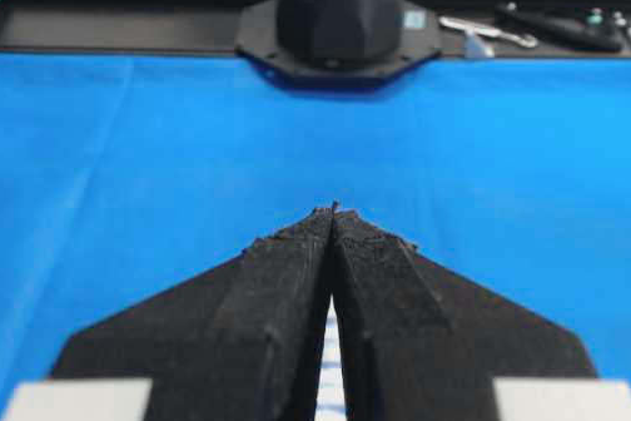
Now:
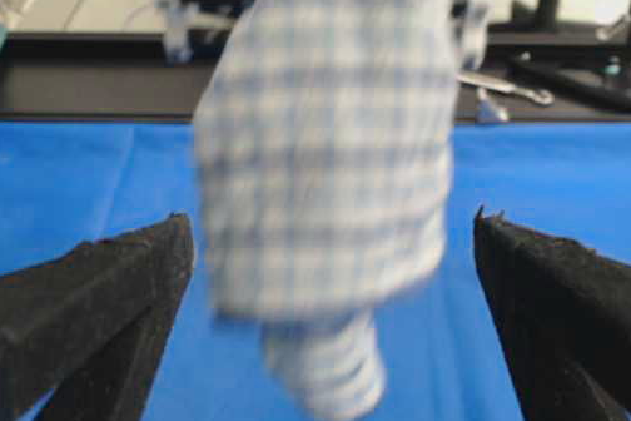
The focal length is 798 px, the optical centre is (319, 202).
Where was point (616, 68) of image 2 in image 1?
[598, 18]
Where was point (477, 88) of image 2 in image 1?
[466, 31]
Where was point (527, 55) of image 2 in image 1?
[513, 5]
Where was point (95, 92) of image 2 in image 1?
[95, 31]
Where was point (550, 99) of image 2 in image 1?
[534, 43]
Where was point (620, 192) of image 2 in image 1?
[600, 118]
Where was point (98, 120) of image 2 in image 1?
[98, 54]
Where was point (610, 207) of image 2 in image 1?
[590, 131]
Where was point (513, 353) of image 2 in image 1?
on the gripper
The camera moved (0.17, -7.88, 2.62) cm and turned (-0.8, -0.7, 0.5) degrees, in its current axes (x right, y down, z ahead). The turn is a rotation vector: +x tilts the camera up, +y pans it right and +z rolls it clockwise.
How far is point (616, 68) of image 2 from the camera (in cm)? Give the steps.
Same point in image 1: (598, 18)
Lens distortion: small
Corrected for the turn = (598, 18) rotated by (0.8, 0.7, -0.5) degrees = (608, 3)
Parallax in y = 3 - 68 = -65 px
Pixels from centre = 3 - 202 = -199 px
Depth = (focal length * move down - pixels from centre * move ahead) / parallax = (798 * (-7.88) - (-199) * 2.62) / (-65) = (-6288.24 - (-521.38)) / (-65) = -5766.86 / (-65) = 88.7 cm
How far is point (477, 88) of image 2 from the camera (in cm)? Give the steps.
Same point in image 1: (466, 31)
Lens distortion: small
Corrected for the turn = (466, 31) rotated by (0.8, 0.7, -0.5) degrees = (475, 18)
Parallax in y = 18 - 88 = -70 px
Pixels from centre = 18 - 202 = -184 px
Depth = (focal length * move down - pixels from centre * move ahead) / parallax = (798 * (-7.88) - (-184) * 2.62) / (-70) = (-6288.24 - (-482.08)) / (-70) = -5806.16 / (-70) = 82.9 cm
